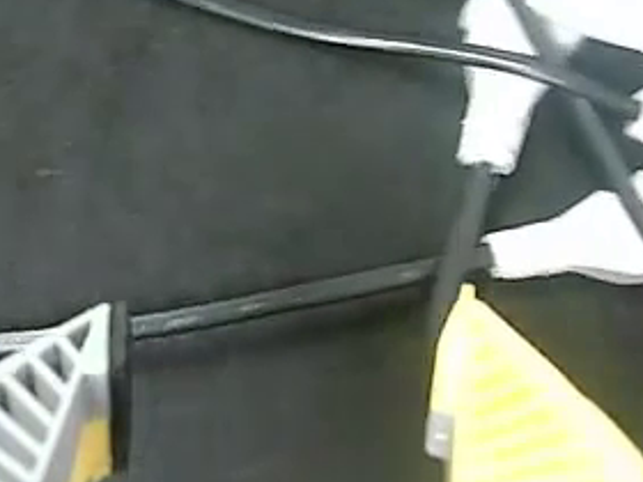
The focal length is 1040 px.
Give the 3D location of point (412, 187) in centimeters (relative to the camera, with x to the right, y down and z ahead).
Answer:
(1.9, -1.2, 23.1)

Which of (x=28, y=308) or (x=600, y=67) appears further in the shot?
(x=600, y=67)

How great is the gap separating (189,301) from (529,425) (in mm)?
117

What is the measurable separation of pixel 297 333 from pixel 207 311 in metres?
0.02

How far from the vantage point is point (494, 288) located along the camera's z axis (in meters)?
0.23

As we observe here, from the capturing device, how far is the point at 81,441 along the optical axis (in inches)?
4.31

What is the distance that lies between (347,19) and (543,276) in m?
0.07

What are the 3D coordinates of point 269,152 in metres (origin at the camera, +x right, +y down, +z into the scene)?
(-0.011, -0.019, 0.228)

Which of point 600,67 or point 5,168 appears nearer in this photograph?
point 5,168

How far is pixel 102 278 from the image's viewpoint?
216 mm

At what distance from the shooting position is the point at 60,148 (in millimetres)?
221

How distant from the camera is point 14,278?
213 millimetres

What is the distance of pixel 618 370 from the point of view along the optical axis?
0.747ft

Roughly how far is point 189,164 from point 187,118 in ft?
0.04

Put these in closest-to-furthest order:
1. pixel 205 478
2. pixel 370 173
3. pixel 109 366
pixel 109 366 < pixel 205 478 < pixel 370 173

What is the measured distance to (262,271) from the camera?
0.22m

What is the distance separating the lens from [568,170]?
23.7cm

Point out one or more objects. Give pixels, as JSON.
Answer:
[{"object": "black cable", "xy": [246, 313]}]
